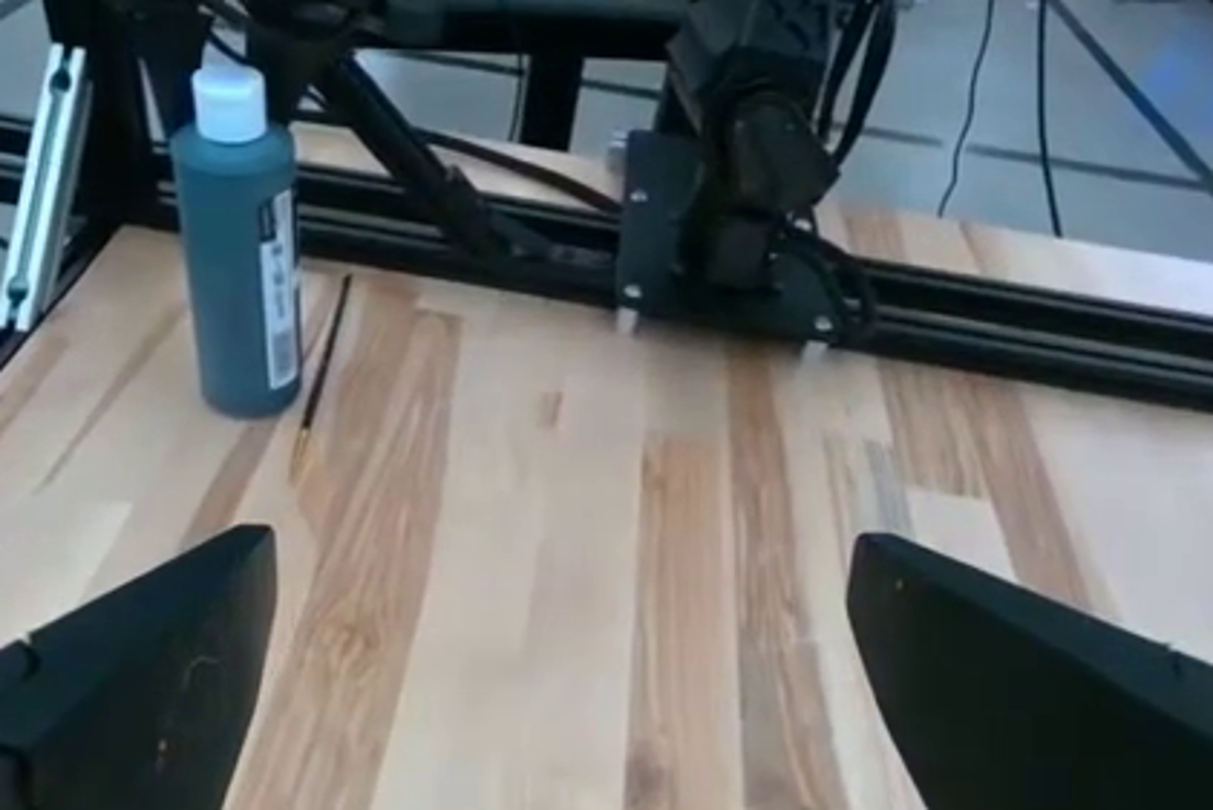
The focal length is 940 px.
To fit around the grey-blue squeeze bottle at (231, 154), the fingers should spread 46mm.
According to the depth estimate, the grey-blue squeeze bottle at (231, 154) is 371mm from the camera.
